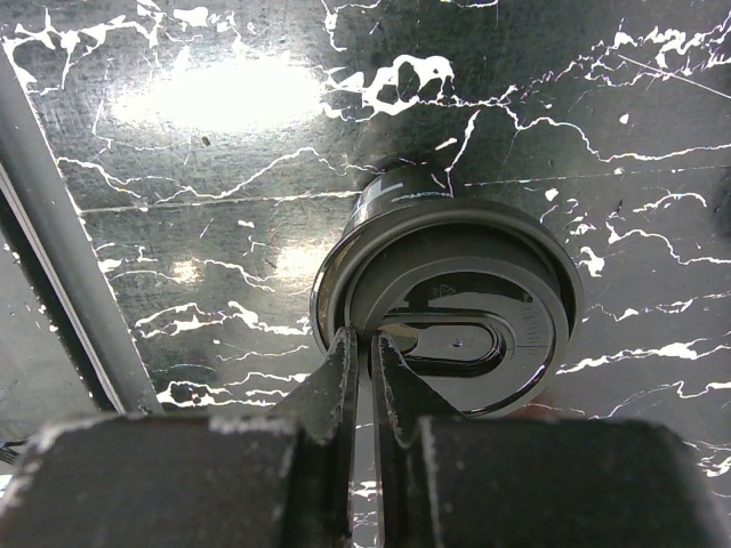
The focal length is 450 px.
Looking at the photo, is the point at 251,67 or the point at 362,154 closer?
the point at 251,67

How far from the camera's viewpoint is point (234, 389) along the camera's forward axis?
0.308 meters

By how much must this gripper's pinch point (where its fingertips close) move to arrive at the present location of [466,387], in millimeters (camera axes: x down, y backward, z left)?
(19, -7, -35)

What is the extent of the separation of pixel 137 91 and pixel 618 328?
30.7cm

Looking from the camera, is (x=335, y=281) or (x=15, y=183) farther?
(x=15, y=183)

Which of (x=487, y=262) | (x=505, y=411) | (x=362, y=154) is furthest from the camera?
(x=362, y=154)

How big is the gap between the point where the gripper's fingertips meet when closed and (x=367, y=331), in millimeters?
11

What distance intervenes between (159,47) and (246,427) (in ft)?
0.728

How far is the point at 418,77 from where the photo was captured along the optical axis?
21.0 centimetres

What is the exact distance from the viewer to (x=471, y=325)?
0.145 metres

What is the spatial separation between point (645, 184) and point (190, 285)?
0.263 meters

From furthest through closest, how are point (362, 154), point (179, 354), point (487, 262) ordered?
point (179, 354) → point (362, 154) → point (487, 262)

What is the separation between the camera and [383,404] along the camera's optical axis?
8.6 centimetres

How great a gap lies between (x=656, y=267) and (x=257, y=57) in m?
0.250

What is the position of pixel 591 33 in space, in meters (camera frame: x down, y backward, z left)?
(-0.112, -0.202, -0.101)

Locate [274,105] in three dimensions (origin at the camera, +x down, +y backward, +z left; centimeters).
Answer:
(-8.4, -21.5, 4.6)

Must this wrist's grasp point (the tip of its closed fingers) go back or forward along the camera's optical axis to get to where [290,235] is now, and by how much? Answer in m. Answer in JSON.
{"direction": "forward", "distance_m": 0.101}

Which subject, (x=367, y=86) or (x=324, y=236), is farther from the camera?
(x=324, y=236)

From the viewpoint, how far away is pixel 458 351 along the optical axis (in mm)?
152

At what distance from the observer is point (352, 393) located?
90mm

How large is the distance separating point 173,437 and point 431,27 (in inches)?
8.37

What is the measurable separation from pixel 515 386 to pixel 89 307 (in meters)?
0.256

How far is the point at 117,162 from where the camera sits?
22.8 centimetres

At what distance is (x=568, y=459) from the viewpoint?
3.2cm

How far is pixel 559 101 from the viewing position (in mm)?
217

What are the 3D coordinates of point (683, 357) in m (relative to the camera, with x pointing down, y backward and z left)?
(0.054, -0.302, -0.214)

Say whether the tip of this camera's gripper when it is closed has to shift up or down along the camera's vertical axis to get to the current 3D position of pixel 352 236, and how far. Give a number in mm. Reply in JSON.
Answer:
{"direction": "up", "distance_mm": 33}
